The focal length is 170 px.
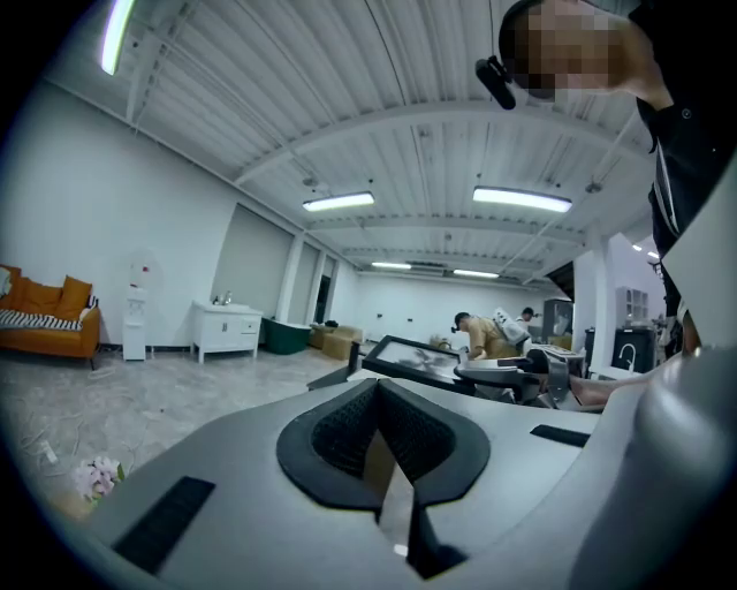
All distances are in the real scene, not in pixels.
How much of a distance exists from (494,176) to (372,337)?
4.984m

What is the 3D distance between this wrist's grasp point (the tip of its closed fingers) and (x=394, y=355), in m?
0.170

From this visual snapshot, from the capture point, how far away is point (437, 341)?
16.035 ft

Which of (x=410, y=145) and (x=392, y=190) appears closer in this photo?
(x=410, y=145)

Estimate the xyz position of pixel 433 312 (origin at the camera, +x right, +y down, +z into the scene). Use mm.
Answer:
(1787, 560, 5001)

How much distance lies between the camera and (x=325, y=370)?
287.2 centimetres

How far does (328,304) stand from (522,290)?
5.872m

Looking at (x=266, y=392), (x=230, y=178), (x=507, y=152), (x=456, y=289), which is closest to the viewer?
(x=507, y=152)

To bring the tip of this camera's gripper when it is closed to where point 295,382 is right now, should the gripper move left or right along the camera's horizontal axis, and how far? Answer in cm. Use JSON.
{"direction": "left", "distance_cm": 109.9}

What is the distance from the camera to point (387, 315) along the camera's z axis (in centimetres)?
538.5

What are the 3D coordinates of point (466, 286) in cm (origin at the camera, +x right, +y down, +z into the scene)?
(276.9, -22.7, 480.0)

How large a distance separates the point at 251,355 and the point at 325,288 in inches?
117.28

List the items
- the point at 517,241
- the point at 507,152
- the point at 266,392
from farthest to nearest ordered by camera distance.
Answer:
the point at 517,241
the point at 266,392
the point at 507,152

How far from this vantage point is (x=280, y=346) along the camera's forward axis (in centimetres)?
305.0

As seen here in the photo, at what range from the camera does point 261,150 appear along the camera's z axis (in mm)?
1664

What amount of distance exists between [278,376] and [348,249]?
4.055m

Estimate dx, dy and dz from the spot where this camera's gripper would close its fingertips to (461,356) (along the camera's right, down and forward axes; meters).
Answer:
(0.141, 0.053, 0.159)

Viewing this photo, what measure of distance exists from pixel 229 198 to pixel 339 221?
84.24 inches

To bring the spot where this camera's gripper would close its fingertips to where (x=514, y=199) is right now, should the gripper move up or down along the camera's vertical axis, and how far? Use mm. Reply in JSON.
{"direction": "up", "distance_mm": 1119}

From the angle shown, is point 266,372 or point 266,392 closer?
point 266,392

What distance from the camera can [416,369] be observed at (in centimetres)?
23.6

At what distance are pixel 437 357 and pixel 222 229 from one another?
3431 mm

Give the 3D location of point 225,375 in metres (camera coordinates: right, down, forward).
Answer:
(-1.902, 1.043, 1.720)

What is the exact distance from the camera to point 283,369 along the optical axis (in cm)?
247.7

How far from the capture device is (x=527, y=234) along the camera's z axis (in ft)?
7.314

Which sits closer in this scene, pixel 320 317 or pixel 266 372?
pixel 266 372

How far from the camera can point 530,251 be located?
3.070 metres
